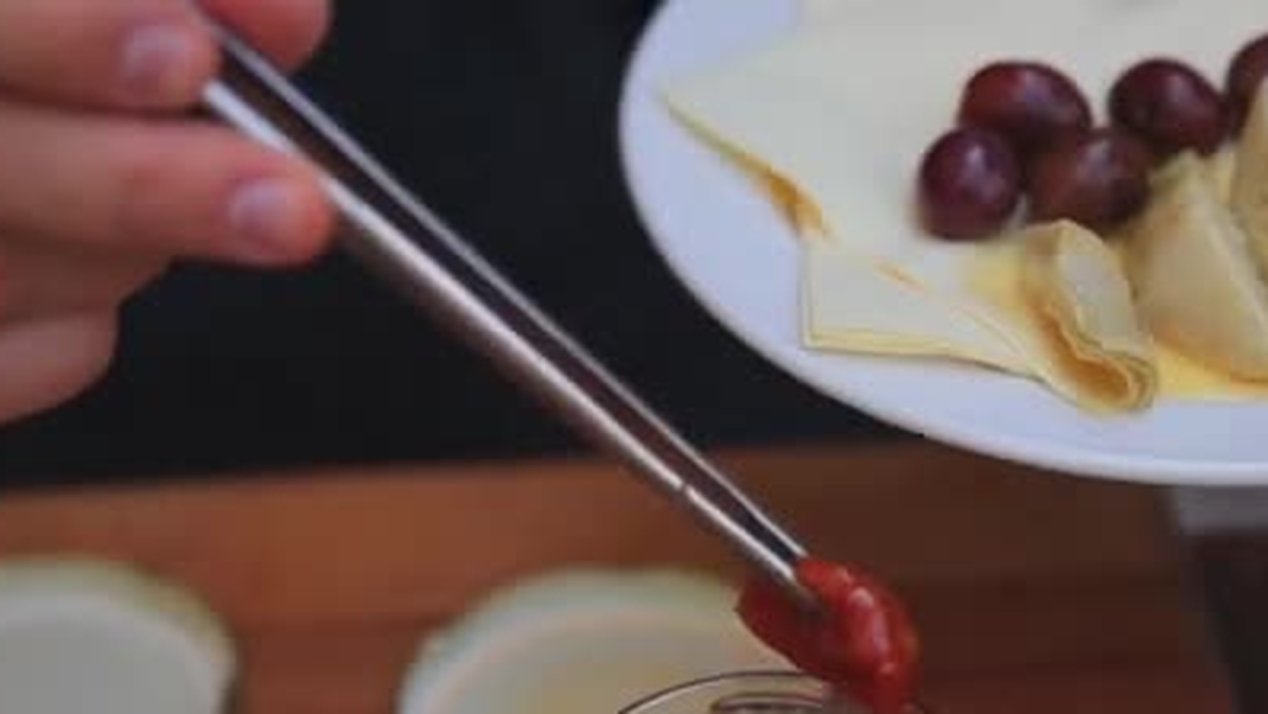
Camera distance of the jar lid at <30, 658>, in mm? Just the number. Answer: 704
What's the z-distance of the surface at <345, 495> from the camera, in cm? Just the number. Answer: 73.8
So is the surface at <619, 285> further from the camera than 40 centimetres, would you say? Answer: yes
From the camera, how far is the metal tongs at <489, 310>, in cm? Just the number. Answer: 52.8
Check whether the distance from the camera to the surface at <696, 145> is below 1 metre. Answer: yes
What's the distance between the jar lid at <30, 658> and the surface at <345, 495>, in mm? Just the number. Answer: 71
